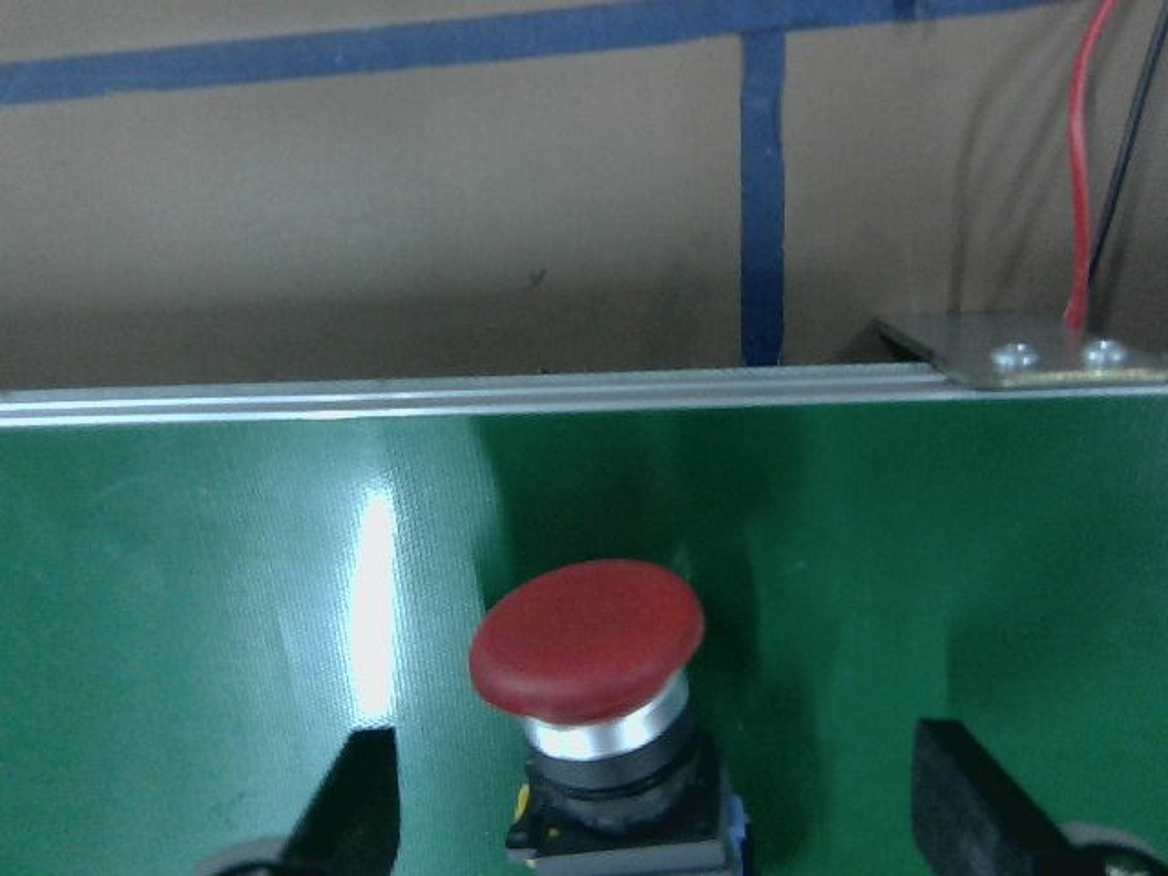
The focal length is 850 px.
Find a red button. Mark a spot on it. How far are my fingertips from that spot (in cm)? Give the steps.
Where the fingertips would meet: pixel (650, 743), depth ~ 16.0 cm
Red button: pixel (586, 643), depth ~ 13.6 cm
Ahead = object depth - fingertip depth = 13.6 - 16.0 = -2.4 cm
Right of the fingertips ~ -1.2 cm
Down from the fingertips ~ -2.5 cm
Straight-line distance = sqrt(ahead**2 + right**2 + down**2) = sqrt((-2.4)**2 + (-1.2)**2 + (-2.5)**2) = 3.7 cm
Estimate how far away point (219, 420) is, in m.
0.159
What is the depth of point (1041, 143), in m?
0.192
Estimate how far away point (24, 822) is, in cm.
19.4
